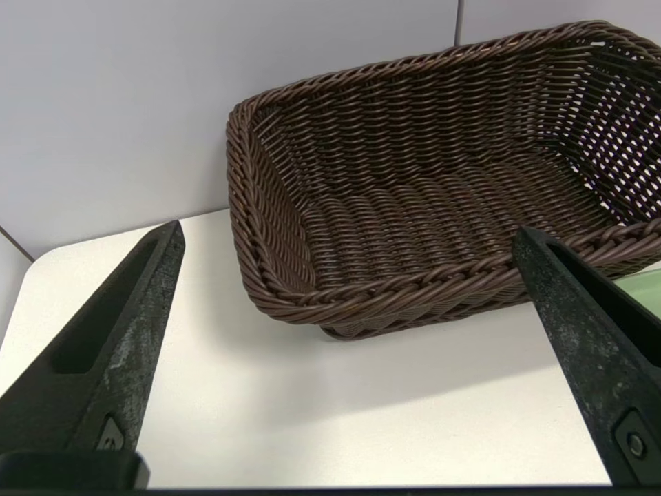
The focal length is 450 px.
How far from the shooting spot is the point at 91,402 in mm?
66

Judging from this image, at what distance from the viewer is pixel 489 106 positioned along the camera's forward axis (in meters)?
0.359

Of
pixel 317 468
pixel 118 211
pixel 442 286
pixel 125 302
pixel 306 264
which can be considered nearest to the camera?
pixel 125 302

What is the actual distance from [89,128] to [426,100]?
0.854 feet

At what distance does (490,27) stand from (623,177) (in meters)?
0.147

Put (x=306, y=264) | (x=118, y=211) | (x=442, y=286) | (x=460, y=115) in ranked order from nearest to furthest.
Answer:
(x=442, y=286) → (x=306, y=264) → (x=460, y=115) → (x=118, y=211)

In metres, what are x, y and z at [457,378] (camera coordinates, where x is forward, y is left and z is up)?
(0.286, -0.081, -0.084)

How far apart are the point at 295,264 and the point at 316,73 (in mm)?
147

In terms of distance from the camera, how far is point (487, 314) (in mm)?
313

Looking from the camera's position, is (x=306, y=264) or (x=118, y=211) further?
(x=118, y=211)

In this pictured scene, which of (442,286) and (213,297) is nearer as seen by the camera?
(442,286)

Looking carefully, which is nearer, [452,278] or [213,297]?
[452,278]

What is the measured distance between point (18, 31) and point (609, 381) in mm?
357

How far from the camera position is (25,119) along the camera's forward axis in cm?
31.8

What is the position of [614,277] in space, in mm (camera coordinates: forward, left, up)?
(300, -189, -20)

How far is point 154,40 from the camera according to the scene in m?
0.296

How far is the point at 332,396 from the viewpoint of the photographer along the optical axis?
289mm

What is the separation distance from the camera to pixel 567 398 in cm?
27.0

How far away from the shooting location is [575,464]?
24.7 centimetres

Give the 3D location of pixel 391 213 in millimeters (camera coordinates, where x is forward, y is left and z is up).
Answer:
(362, -49, 27)

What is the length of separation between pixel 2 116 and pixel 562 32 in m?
0.416

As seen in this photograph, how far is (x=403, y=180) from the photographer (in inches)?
15.13
